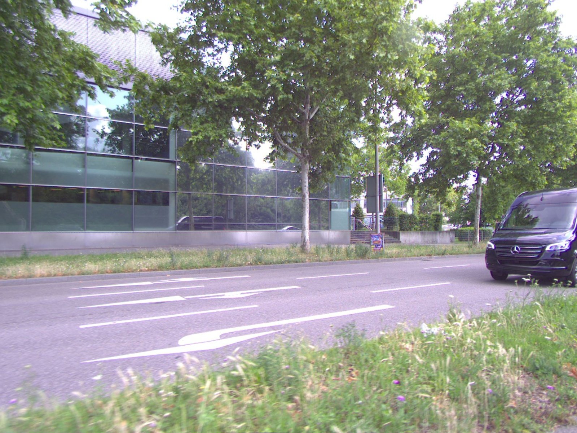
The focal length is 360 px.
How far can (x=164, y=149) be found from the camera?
28.7 metres

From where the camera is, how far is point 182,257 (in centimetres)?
1305

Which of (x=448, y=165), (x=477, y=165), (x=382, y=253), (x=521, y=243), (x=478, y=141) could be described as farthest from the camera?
(x=448, y=165)

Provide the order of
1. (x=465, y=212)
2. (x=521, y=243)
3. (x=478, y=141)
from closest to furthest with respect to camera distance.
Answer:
(x=521, y=243) < (x=478, y=141) < (x=465, y=212)

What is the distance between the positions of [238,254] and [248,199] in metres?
44.3

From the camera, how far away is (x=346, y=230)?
3074 cm

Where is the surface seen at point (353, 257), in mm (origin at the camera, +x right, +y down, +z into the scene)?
(2977, 1793, 16425)

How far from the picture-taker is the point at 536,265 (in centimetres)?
1042

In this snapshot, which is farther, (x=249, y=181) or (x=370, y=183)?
(x=370, y=183)

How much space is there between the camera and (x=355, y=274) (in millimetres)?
11311

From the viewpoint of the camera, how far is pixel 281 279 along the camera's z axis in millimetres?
10108

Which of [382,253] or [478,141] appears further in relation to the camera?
[478,141]

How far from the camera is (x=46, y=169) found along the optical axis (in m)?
18.8

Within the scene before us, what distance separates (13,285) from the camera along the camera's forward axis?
29.9ft

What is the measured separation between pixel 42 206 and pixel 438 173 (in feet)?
87.9

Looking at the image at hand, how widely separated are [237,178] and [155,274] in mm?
18977

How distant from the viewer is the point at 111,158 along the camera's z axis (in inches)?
814

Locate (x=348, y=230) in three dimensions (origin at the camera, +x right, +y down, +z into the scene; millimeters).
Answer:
(5093, 1185, 30823)

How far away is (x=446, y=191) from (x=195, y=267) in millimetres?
20912

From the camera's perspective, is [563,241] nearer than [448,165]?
Yes

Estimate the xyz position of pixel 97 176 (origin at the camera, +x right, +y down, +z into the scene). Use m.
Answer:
(-11.12, -2.22, 20.12)

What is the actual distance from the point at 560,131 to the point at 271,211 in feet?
172

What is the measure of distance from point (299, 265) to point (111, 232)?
42.1 feet
